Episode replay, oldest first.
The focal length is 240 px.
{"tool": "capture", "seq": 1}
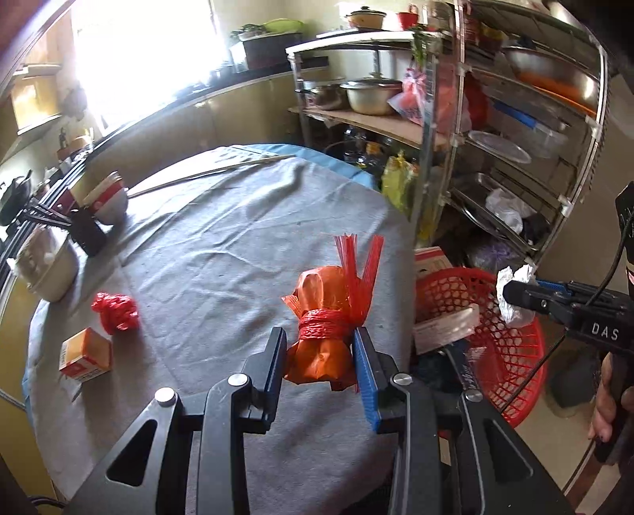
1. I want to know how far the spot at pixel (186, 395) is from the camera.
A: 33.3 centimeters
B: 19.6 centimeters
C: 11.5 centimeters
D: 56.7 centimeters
B
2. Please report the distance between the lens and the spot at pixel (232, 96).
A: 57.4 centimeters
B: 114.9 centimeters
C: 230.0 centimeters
B
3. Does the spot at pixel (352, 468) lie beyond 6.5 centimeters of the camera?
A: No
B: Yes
B
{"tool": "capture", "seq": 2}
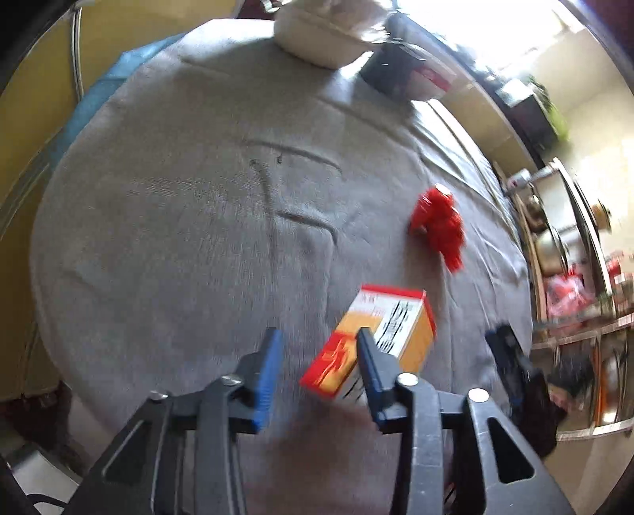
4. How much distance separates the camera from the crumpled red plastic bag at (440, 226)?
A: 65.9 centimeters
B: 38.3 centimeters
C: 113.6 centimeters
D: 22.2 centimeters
D
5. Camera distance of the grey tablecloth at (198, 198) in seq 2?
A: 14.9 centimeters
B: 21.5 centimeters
A
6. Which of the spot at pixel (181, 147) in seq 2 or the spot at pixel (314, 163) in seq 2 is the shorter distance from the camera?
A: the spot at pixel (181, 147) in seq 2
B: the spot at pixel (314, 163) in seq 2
A
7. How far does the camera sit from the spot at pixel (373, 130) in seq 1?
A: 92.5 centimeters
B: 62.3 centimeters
B
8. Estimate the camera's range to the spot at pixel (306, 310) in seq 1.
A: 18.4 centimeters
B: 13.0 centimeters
B
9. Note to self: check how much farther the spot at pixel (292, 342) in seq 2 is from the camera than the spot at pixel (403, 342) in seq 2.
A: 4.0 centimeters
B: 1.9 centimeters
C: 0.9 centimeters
A
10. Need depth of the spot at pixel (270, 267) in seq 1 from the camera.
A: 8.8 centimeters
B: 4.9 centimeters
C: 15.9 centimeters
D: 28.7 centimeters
D
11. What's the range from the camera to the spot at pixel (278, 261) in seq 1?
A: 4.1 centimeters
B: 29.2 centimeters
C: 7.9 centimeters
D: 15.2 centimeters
B
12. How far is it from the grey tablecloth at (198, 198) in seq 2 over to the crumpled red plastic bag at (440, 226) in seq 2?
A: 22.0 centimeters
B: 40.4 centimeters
A
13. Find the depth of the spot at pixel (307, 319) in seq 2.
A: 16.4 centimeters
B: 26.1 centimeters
A
